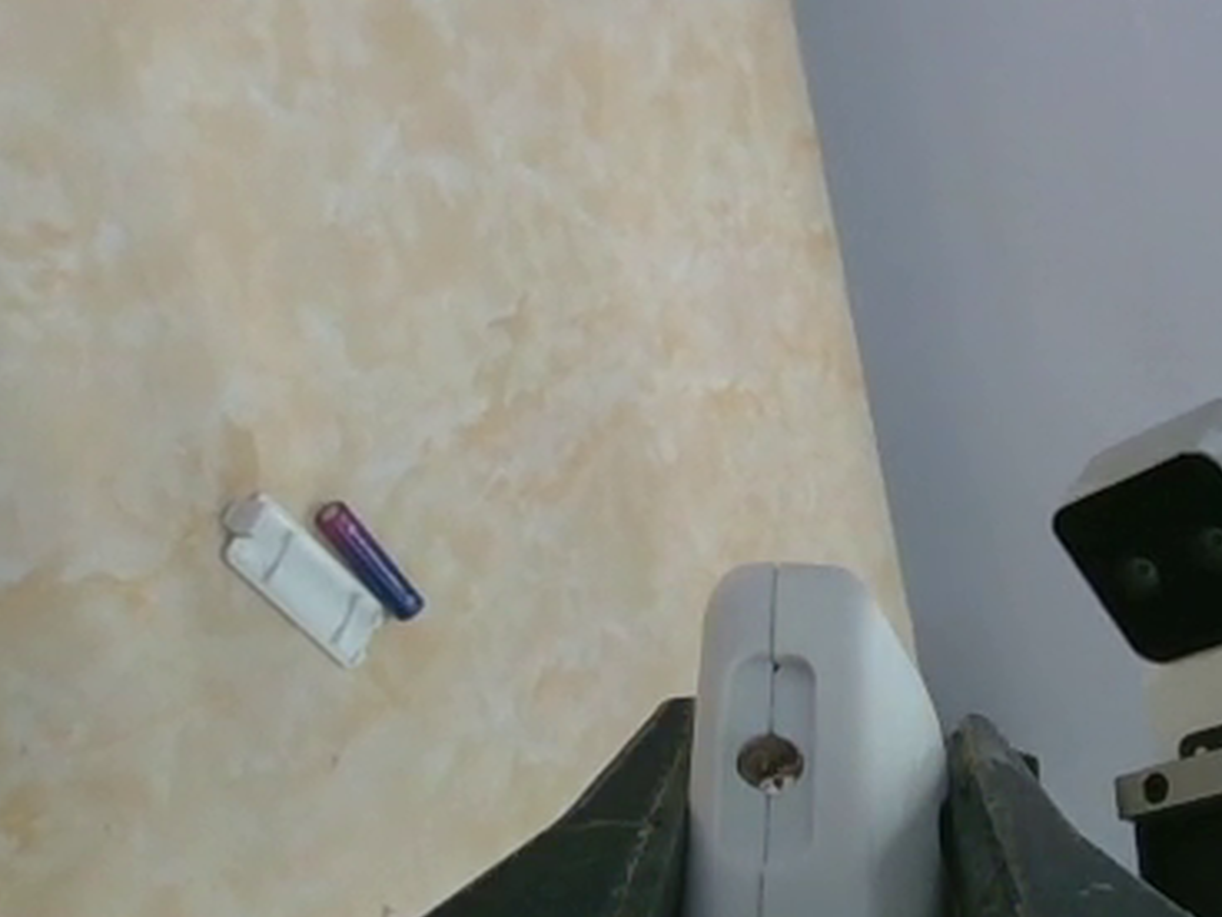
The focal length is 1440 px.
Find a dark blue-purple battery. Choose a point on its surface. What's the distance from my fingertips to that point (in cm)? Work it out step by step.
Where the fingertips would meet: at (820, 748), depth ≈ 14.9 cm
Dark blue-purple battery: at (343, 526), depth ≈ 42.5 cm
Ahead = object depth - fingertip depth = 42.5 - 14.9 = 27.6 cm
Right of the fingertips ≈ -14.1 cm
Down from the fingertips ≈ -3.0 cm
Total distance = sqrt(ahead^2 + right^2 + down^2) = sqrt(27.6^2 + (-14.1)^2 + (-3.0)^2) = 31.1 cm
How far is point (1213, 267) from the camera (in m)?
0.749
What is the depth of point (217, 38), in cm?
40.6
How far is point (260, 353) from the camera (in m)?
0.410
